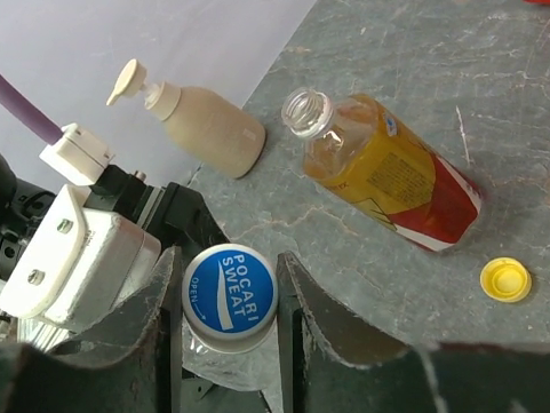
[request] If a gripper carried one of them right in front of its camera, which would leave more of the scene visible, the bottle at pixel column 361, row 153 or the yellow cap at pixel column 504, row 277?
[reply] the yellow cap
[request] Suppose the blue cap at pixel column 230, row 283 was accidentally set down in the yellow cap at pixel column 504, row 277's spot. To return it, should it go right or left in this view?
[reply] left
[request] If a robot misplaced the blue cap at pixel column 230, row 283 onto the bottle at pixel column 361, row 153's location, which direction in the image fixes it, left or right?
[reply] left
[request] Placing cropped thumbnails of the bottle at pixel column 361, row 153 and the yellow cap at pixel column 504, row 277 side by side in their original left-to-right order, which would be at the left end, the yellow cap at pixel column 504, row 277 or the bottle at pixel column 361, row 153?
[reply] the bottle
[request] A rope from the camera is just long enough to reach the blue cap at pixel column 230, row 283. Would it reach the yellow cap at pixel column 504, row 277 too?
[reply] no
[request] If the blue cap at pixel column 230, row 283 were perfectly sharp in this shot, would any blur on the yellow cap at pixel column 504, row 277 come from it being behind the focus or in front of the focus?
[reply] behind the focus
